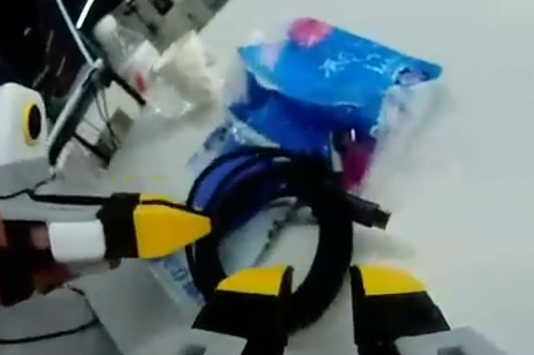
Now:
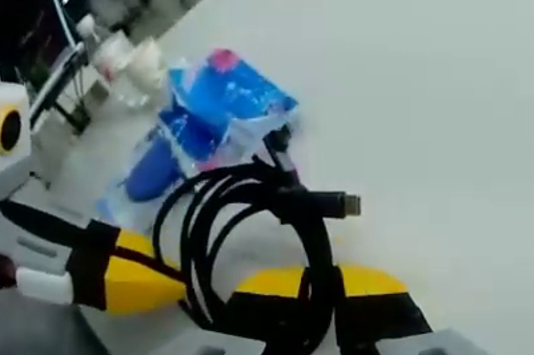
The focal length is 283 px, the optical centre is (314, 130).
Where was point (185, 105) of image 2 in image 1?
[273, 87]
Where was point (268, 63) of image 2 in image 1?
hidden
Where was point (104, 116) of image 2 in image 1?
[135, 139]
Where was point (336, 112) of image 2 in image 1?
[476, 73]
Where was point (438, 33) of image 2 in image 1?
out of view
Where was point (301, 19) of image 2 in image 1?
out of view
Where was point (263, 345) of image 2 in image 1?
on the gripper
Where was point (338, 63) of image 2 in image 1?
[446, 24]
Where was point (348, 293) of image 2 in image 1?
on the gripper
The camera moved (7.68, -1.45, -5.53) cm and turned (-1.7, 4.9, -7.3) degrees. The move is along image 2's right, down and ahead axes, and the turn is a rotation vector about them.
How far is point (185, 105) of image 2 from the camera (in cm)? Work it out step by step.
Match in image 1: (273, 87)
Lens distortion: too large to triangulate
Depth by eye ≈ 23.1 cm
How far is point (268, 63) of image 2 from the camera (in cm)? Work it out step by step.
Match in image 1: hidden, so can't triangulate
Depth by eye ≈ 31.3 cm
